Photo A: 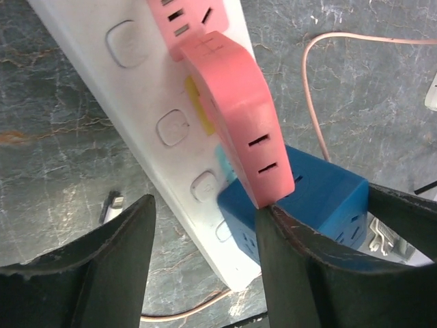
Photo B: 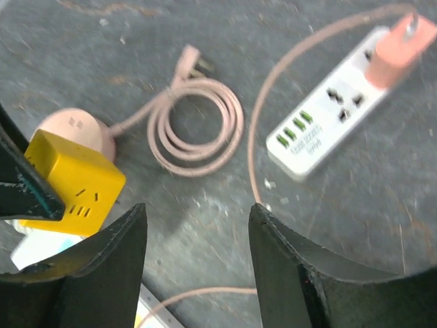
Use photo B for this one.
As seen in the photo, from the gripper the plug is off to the right.
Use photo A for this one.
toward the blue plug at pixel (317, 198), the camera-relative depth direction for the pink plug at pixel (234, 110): farther
